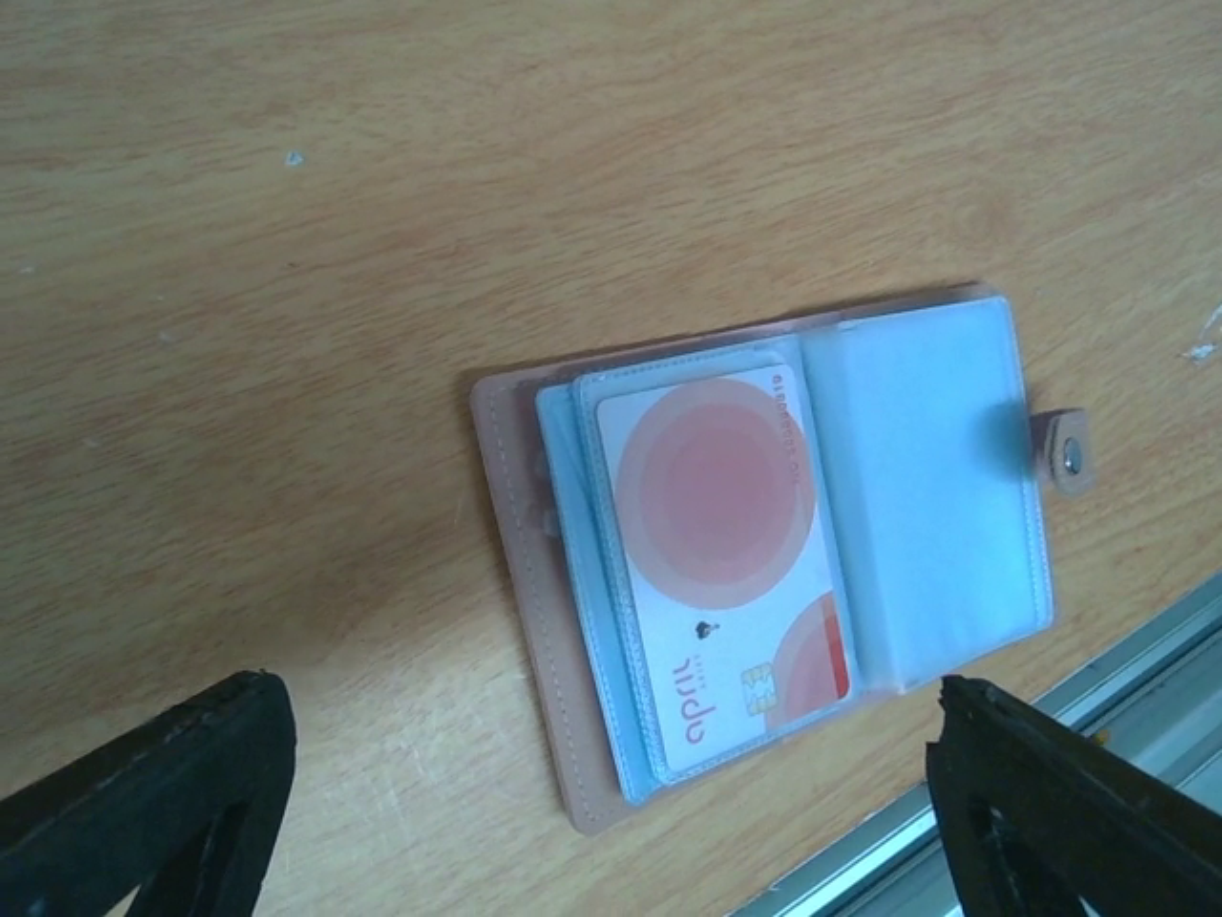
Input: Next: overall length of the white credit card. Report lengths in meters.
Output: close to 0.086 meters
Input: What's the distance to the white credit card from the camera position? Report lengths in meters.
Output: Depth: 0.173 meters.
